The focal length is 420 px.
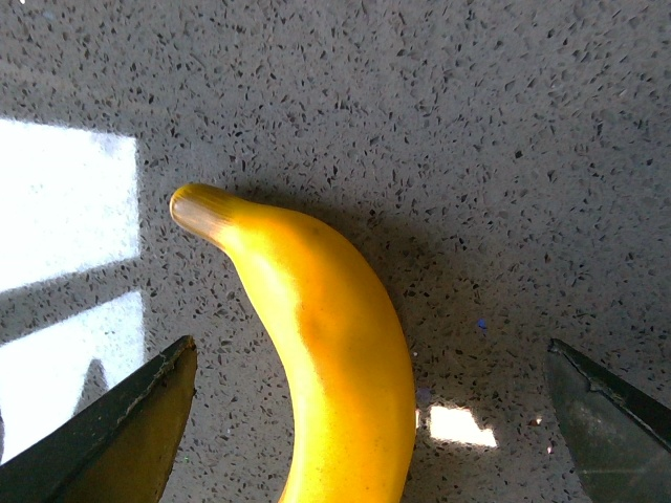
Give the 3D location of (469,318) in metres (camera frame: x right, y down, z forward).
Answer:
(0.046, 0.021, 0.145)

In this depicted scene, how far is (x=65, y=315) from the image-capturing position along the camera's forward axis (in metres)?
0.17

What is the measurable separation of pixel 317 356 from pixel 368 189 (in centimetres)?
6.0

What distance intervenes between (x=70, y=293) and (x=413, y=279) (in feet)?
0.45

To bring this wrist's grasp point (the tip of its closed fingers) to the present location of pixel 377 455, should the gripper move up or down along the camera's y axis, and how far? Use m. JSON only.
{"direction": "down", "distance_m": 0.034}

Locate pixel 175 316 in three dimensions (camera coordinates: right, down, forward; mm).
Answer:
(-63, 24, 164)

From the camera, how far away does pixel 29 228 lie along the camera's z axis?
16.8 centimetres

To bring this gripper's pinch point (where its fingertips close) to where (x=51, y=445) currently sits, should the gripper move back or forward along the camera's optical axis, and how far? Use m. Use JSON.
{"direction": "back", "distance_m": 0.037}

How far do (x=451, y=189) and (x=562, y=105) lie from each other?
42 mm

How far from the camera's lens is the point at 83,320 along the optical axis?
0.17m

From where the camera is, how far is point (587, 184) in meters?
0.13

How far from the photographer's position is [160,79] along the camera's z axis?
0.15 meters

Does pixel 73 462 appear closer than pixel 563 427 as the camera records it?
Yes

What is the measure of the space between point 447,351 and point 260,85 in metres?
0.11

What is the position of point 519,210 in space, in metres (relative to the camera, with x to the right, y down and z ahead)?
(0.060, -0.015, 0.136)

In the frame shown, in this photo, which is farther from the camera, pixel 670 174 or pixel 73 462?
pixel 670 174

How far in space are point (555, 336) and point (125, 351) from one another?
0.16m

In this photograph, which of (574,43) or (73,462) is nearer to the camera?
(73,462)

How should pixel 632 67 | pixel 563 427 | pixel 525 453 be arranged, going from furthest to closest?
pixel 525 453
pixel 632 67
pixel 563 427

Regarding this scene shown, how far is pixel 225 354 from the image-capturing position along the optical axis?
6.42 inches

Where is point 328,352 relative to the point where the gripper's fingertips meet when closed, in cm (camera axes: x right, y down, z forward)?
(-1.0, 0.4, 1.6)

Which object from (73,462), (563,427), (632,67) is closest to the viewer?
(73,462)

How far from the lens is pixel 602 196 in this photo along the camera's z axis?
131 mm

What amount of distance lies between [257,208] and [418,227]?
5.4 centimetres

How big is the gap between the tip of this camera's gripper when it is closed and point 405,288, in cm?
5.0

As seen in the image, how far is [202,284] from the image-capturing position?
0.16 meters

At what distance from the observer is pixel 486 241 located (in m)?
0.14
